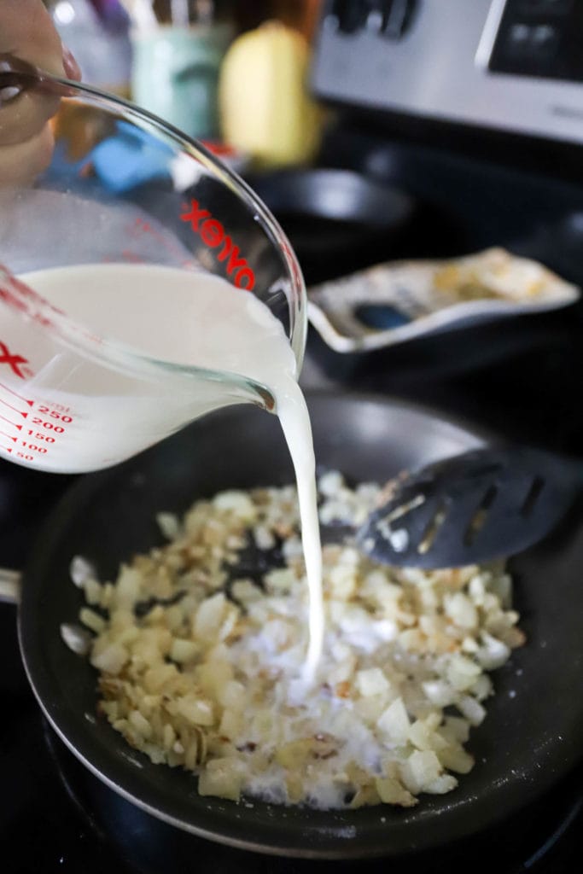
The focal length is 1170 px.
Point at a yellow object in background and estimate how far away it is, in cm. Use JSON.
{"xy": [269, 96], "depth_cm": 132.9}
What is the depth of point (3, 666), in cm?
81.7
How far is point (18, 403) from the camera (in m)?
0.70
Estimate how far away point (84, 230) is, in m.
0.82
